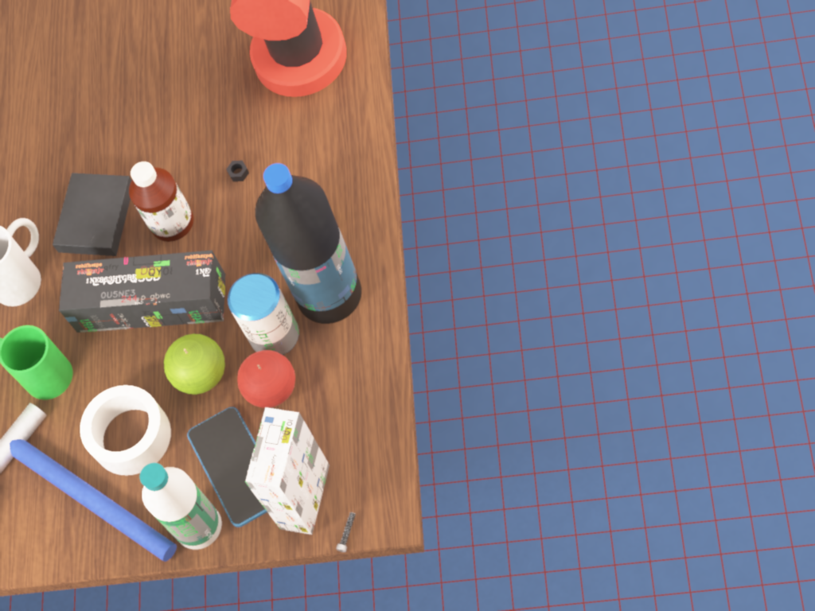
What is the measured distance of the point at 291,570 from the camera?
8.571ft

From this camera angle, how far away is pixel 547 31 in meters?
3.01

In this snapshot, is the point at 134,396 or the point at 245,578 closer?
the point at 134,396

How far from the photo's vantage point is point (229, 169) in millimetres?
2110

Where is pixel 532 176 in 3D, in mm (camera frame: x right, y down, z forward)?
(234, -243, 2874)

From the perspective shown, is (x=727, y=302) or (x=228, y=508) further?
(x=727, y=302)

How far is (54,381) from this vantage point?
1.98 m

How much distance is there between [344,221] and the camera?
2.06 metres

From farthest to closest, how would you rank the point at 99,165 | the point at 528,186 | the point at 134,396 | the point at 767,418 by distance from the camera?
the point at 528,186, the point at 767,418, the point at 99,165, the point at 134,396

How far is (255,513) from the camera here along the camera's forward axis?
1.89 m

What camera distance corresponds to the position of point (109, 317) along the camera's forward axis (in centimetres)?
201.0

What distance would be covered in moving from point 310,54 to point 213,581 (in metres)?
0.98

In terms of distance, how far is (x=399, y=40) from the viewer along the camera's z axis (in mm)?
3052

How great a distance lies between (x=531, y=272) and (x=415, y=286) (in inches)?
8.43

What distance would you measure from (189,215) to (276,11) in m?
0.30

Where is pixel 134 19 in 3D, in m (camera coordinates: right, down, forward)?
(-0.403, -0.423, 2.264)

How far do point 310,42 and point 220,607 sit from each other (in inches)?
40.16
